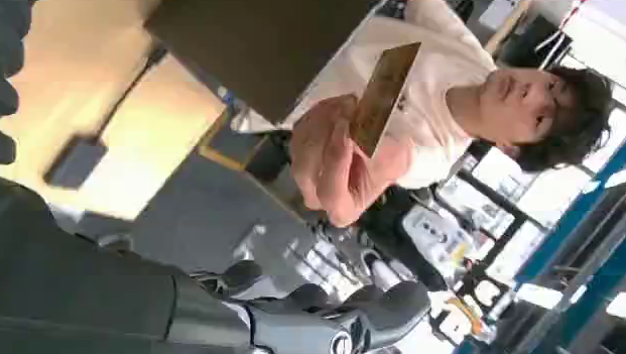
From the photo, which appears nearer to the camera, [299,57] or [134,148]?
[299,57]

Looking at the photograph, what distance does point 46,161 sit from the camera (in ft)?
1.70

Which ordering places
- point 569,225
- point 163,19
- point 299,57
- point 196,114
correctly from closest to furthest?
point 299,57 < point 163,19 < point 196,114 < point 569,225

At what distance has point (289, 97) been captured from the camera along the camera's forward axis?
0.36 metres

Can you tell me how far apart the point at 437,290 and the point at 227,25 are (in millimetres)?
1911

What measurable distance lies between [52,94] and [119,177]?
0.629 feet

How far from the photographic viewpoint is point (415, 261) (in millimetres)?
2110

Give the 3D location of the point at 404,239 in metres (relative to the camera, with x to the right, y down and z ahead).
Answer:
(0.446, 0.305, 2.126)

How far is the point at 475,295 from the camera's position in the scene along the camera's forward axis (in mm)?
2084

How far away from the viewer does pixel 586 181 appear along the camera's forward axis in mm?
5611

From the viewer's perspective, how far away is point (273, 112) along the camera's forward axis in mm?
367

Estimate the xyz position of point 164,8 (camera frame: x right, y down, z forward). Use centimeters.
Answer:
(-17.1, -19.4, 50.2)

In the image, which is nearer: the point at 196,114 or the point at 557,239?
the point at 196,114

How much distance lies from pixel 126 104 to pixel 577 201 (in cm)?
618.8

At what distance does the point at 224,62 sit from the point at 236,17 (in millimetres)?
52

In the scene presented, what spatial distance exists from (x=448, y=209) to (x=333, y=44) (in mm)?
2083

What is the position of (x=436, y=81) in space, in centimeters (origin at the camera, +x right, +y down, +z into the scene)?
(26.0, -20.2, 92.0)

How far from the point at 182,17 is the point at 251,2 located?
0.09 meters

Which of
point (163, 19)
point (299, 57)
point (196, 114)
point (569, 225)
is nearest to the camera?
point (299, 57)

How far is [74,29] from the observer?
44.4cm

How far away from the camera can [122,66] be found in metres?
0.52

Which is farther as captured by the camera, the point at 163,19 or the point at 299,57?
the point at 163,19

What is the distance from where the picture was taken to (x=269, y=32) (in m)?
0.41
